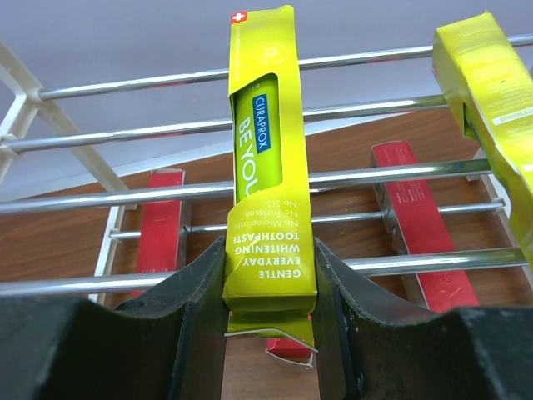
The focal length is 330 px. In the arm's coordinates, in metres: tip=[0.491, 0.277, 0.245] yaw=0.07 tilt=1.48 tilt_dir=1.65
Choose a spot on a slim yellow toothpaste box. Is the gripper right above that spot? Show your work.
Slim yellow toothpaste box: pixel (265, 159)
Where the gripper would land: (270, 244)
Error right in the picture ≈ 0.002 m
Error up in the picture ≈ 0.027 m
Picture right, in the arm's axes = (cos(yaw), sin(yaw)) = (cos(0.07), sin(0.07)) = (0.998, 0.070)
Picture up, in the arm's axes = (-sin(yaw), cos(yaw)) = (-0.070, 0.998)
Move = error right * picture right + error up * picture up = 0.002 * (0.998, 0.070) + 0.027 * (-0.070, 0.998) = (0.000, 0.027) m
Goal = tip + move = (0.491, 0.277) + (0.000, 0.027) = (0.491, 0.304) m
Length of the move = sqrt(0.000^2 + 0.027^2) = 0.027 m
Lined up (within 0.02 m)? 0.027 >= 0.02, so no
